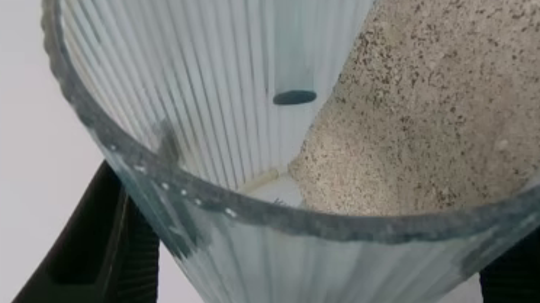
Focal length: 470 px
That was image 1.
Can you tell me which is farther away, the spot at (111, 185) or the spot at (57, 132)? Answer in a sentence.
The spot at (57, 132) is deeper.

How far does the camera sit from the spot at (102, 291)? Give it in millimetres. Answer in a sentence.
It's roughly 75 mm from the lens.

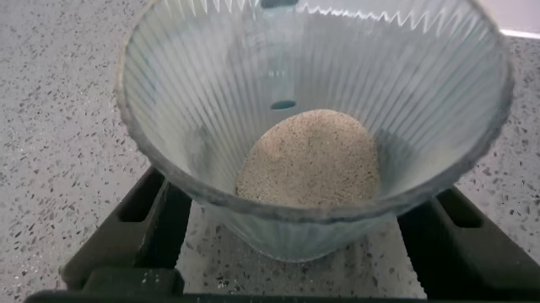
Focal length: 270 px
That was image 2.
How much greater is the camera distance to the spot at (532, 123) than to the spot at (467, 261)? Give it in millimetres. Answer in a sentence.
The spot at (532, 123) sits 101 mm further back.

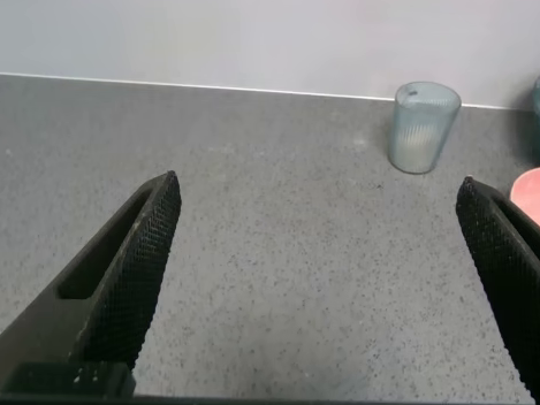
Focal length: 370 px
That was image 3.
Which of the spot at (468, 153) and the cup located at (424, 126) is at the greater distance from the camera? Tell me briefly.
Farther: the spot at (468, 153)

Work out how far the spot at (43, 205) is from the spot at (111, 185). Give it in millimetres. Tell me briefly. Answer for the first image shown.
About 421 mm apart.

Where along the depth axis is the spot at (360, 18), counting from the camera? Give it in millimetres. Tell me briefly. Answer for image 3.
602 mm.

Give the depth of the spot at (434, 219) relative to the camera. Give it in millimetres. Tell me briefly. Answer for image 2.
79 mm from the camera.

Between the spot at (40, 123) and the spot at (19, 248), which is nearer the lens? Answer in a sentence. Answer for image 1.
The spot at (40, 123) is closer to the camera.

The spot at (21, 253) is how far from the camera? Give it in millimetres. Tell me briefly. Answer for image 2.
148 mm or so.

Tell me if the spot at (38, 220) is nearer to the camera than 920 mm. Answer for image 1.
yes

